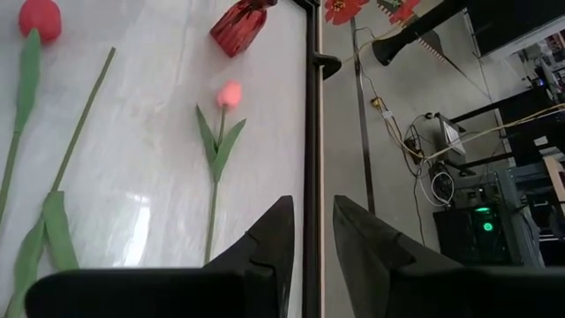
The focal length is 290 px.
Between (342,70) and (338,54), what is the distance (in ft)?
0.501

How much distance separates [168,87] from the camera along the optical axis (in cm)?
37.9

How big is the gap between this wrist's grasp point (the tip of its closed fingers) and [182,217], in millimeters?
274

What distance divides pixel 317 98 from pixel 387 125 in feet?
6.629

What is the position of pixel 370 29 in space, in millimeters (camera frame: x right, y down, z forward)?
(807, -1275, 2745)

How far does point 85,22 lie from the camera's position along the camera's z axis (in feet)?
1.102

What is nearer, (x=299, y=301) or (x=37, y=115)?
(x=37, y=115)

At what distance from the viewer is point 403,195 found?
7.307ft

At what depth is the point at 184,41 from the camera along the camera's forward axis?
0.415m

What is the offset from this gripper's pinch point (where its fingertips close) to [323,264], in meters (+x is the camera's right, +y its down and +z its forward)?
(0.048, 0.144, 0.342)

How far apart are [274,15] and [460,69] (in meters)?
4.440

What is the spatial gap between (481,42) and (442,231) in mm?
3956

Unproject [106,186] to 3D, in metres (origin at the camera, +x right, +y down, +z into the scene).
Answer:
(-0.192, 0.027, 0.301)

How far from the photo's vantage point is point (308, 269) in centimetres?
43.1

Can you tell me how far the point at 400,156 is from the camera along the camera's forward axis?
2369 mm

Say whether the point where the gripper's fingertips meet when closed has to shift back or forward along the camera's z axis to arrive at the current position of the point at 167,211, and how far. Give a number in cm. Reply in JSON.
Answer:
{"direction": "forward", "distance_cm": 22.4}

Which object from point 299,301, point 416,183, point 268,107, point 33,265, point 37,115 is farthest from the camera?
point 416,183

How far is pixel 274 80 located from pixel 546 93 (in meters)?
2.781

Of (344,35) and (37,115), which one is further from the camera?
(344,35)

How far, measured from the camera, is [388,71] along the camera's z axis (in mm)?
2727

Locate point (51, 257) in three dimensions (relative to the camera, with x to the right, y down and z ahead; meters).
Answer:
(-0.210, 0.085, 0.251)

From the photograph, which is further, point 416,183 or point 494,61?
point 494,61

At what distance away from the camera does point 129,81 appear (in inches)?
13.75

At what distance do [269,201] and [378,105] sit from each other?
2186 mm

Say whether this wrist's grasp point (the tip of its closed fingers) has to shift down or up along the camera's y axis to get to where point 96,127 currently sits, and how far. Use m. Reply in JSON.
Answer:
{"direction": "up", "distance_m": 0.056}

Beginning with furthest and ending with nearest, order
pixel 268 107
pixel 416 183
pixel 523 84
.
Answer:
pixel 523 84
pixel 416 183
pixel 268 107

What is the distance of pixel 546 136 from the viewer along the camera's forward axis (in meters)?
2.344
